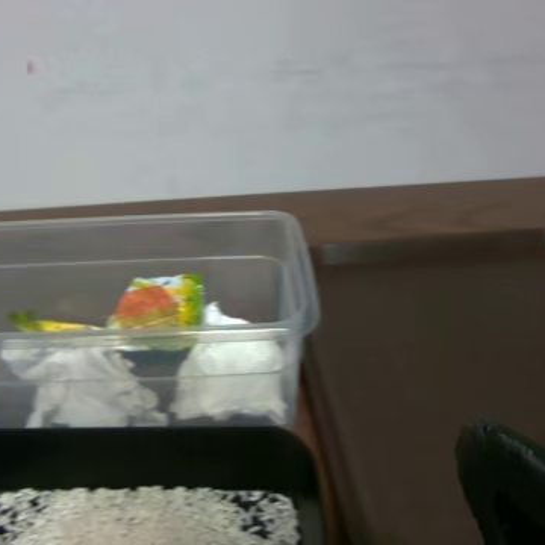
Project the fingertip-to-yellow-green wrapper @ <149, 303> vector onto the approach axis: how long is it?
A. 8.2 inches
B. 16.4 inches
A
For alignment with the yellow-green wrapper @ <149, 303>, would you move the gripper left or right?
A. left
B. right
A
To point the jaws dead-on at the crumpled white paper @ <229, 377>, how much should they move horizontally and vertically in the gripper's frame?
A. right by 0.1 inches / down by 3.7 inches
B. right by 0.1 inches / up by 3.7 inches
A
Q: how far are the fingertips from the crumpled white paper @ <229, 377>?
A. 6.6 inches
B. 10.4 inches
A
